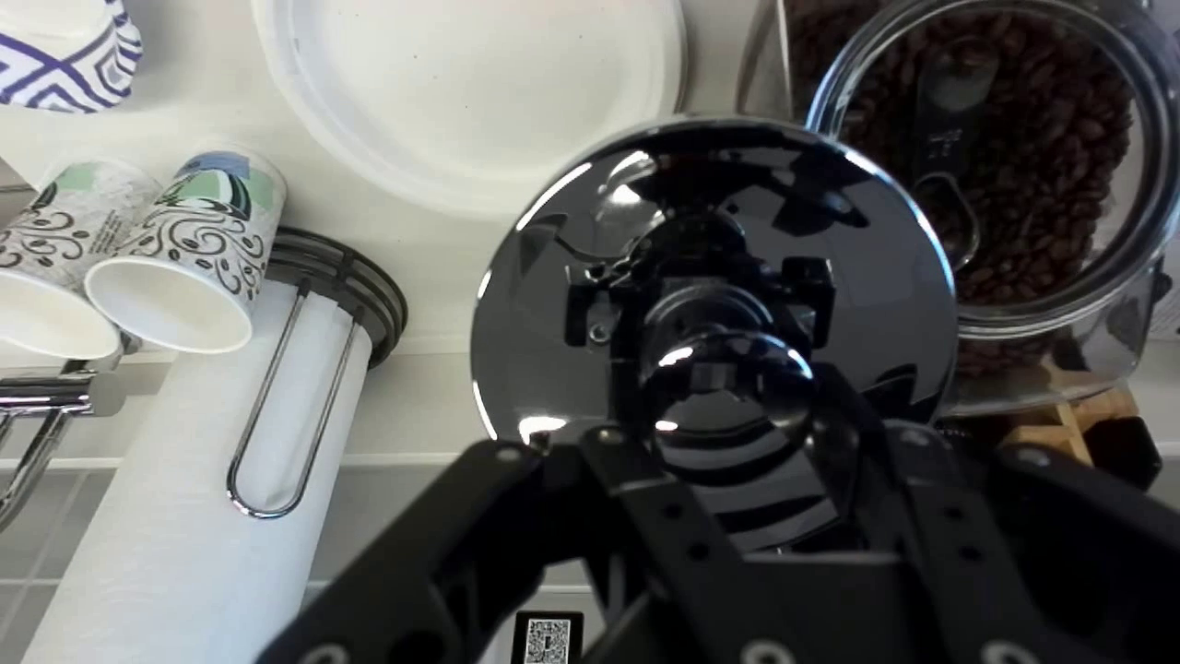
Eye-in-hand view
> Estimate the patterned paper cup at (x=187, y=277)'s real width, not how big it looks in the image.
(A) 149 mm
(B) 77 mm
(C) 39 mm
(B) 77 mm
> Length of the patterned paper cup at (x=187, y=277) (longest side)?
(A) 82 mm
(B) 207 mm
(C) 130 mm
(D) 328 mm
(C) 130 mm
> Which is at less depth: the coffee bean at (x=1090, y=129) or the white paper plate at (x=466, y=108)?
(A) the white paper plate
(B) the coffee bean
(B) the coffee bean
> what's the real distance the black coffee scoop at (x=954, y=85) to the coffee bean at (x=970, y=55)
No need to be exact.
11 mm
